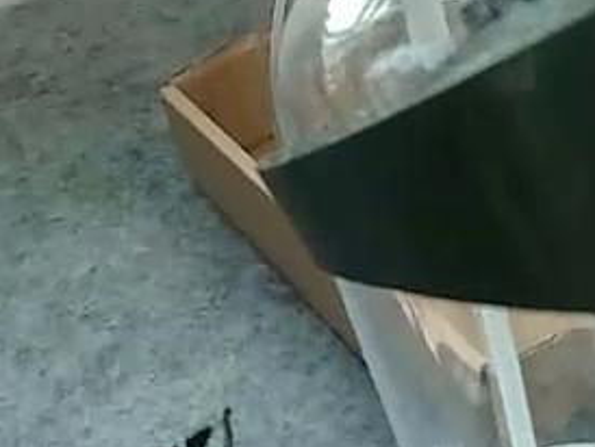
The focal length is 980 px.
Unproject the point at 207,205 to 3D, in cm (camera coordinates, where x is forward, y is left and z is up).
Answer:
(33.3, 3.1, 0.6)

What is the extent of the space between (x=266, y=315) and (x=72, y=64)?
0.164 meters

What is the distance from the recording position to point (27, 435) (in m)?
0.273

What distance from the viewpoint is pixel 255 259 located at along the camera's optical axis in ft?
1.022

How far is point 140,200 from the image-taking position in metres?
0.338

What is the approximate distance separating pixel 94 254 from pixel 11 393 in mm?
58

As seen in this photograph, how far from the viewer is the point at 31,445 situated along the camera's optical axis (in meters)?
0.270

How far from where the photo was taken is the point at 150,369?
285mm

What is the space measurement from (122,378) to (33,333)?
3.7cm

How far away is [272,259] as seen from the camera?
30.2 centimetres

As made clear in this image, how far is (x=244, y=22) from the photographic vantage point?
1.336 ft

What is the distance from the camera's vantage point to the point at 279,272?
0.303 meters

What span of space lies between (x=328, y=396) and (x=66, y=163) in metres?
0.146

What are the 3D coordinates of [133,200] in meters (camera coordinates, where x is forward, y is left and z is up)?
(0.339, 0.057, 0.008)
